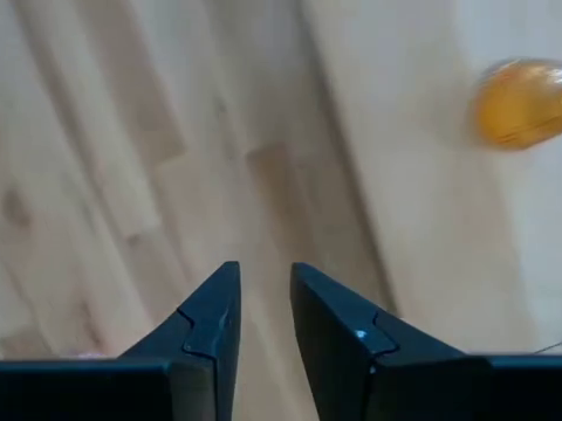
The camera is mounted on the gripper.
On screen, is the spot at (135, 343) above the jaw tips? Nope.
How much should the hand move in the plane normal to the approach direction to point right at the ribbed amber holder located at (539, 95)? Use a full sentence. In gripper coordinates, pointing the fingers straight at the ribbed amber holder located at (539, 95) calls for a shift of 197mm to the right and 40mm up.
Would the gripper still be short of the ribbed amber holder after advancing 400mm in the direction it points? Nope.
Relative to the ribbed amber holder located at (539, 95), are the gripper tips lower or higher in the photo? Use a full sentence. In the photo, the gripper tips appear lower than the ribbed amber holder located at (539, 95).
